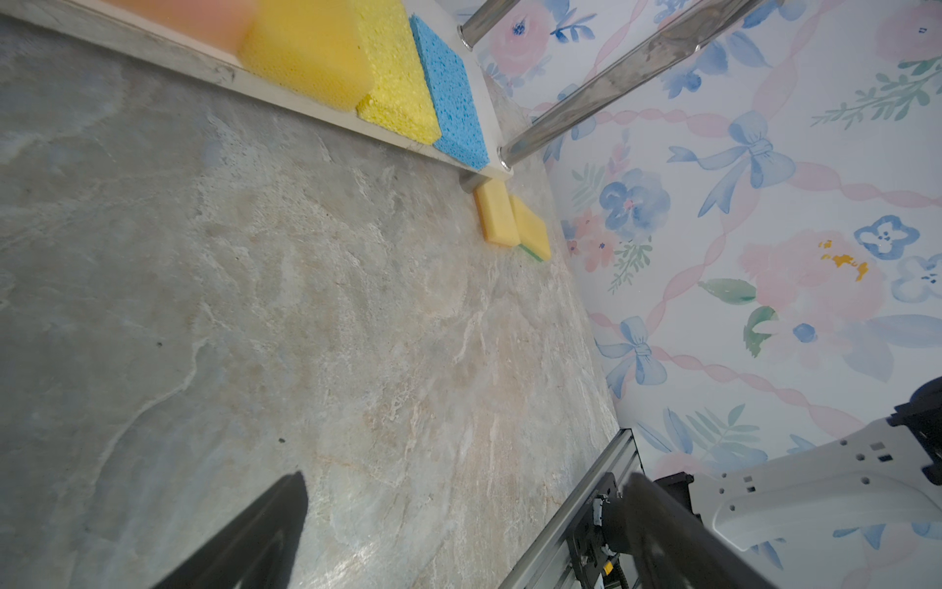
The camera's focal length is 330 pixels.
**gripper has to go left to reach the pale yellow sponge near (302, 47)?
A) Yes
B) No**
A

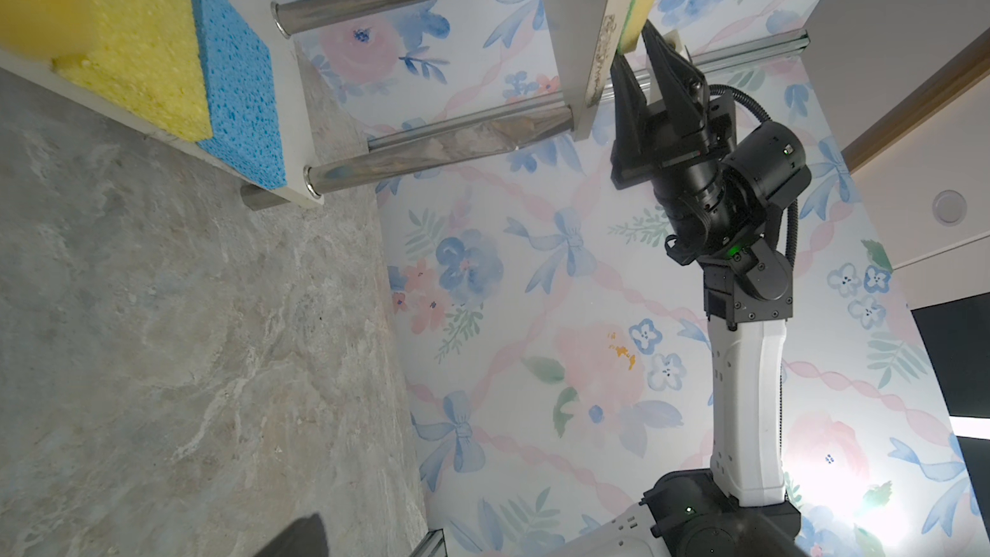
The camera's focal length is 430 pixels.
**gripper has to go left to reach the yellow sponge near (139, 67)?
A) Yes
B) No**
A

